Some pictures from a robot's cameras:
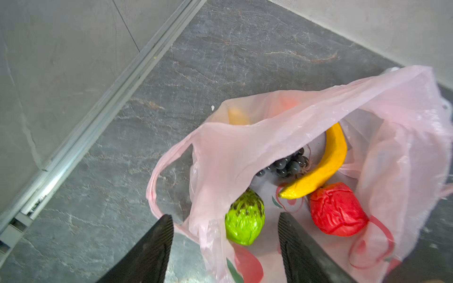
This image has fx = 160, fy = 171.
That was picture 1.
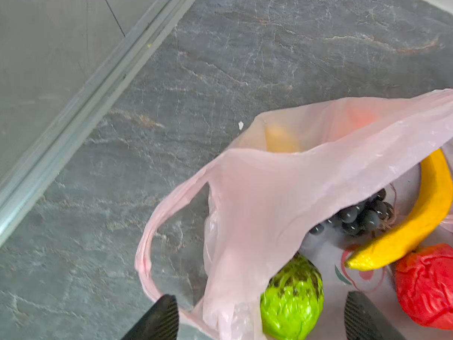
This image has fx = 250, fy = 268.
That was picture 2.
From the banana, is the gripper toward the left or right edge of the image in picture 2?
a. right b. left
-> b. left
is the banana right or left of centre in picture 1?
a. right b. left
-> a. right
